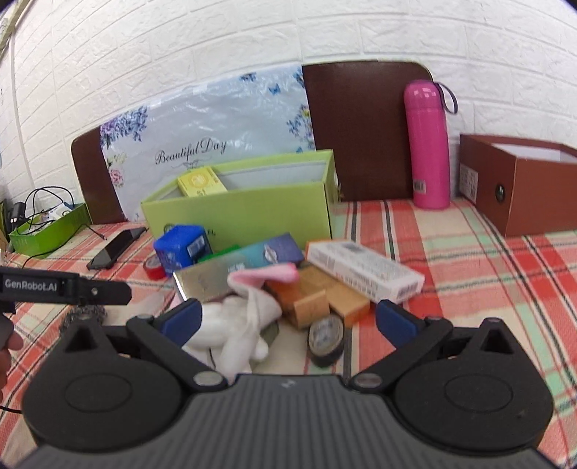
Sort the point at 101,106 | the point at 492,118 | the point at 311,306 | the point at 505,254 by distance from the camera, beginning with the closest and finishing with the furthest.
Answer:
the point at 311,306 → the point at 505,254 → the point at 492,118 → the point at 101,106

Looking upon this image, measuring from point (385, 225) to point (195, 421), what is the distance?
363mm

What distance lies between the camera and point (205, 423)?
0.136 feet

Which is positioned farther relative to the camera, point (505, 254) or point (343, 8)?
point (343, 8)

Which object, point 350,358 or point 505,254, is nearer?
point 350,358

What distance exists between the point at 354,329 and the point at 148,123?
1.725ft

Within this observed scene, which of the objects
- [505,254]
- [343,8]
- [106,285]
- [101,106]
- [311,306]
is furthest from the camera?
[101,106]

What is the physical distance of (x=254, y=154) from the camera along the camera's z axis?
46.9 centimetres

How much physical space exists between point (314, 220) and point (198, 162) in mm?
293

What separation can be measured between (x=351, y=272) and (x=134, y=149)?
519mm

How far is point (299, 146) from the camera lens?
1.471 feet

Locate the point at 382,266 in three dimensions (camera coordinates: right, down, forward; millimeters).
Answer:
(92, 32, 256)

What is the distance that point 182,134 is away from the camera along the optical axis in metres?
0.474

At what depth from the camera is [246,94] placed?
0.420 metres

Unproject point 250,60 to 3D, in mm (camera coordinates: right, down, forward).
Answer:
(-67, -308, 410)

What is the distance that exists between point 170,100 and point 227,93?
12.2 centimetres

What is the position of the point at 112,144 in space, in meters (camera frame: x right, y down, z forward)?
(-0.403, -0.208, 0.507)

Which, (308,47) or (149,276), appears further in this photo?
(308,47)

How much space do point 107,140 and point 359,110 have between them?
21.59 inches

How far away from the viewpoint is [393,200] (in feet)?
1.480

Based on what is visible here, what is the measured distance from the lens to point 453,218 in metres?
0.348

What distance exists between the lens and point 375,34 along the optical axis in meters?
0.348

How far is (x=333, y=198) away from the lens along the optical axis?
382 mm
